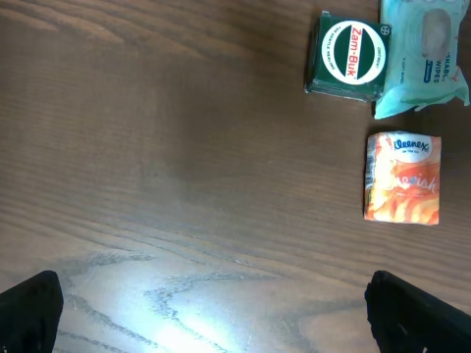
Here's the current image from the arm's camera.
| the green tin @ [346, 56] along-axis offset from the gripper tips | 8.3in |
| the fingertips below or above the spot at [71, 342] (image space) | Above |
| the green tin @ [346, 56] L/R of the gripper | Right |
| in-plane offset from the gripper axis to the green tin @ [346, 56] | Right by 4.4in / up by 1.8in |
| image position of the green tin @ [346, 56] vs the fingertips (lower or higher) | Higher |
